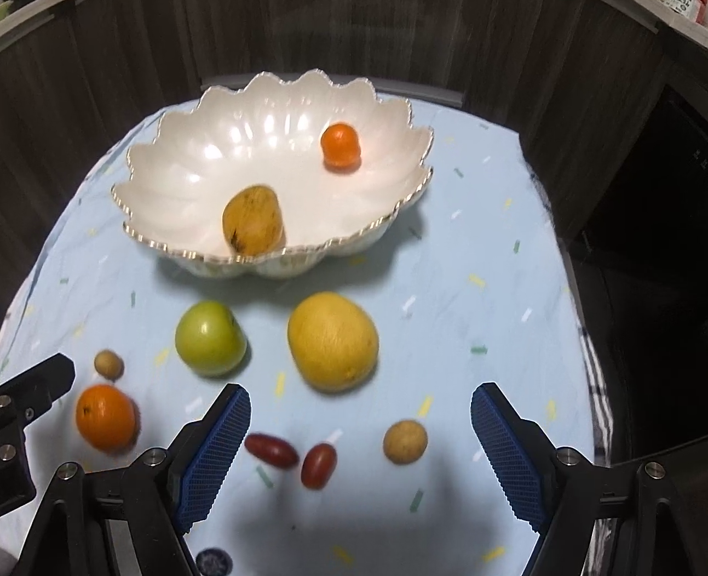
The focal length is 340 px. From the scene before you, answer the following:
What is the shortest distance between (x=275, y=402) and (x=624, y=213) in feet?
2.540

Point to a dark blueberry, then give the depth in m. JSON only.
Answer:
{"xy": [213, 562], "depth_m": 0.137}

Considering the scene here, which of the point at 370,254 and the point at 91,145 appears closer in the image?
the point at 370,254

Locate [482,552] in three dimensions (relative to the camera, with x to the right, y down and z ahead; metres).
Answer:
(0.079, 0.163, 0.151)

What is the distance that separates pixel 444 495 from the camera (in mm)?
176

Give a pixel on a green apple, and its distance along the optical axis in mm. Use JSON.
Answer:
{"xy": [211, 338], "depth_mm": 190}

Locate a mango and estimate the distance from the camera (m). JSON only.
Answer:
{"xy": [253, 220], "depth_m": 0.239}

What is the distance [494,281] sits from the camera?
0.263 metres

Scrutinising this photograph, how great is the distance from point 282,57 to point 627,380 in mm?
964

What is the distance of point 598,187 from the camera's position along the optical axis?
0.640 m

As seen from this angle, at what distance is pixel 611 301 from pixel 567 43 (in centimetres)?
55.6

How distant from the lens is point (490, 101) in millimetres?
578

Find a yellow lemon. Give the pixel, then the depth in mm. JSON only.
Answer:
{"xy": [332, 341], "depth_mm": 183}

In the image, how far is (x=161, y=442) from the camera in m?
0.185

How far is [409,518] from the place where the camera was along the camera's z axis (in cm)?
16.9

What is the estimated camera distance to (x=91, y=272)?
256 millimetres

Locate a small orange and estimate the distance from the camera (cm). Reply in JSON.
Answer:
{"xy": [339, 146], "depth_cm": 30.3}

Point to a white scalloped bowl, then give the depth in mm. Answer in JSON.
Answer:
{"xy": [180, 165], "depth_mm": 307}

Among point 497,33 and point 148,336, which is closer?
point 148,336

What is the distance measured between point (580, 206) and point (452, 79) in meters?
0.462

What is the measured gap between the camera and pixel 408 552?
15.6 centimetres

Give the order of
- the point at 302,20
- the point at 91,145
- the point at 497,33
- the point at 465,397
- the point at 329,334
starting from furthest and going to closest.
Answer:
the point at 91,145, the point at 302,20, the point at 497,33, the point at 465,397, the point at 329,334

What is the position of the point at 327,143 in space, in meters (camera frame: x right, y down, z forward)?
(-0.026, -0.139, 0.305)
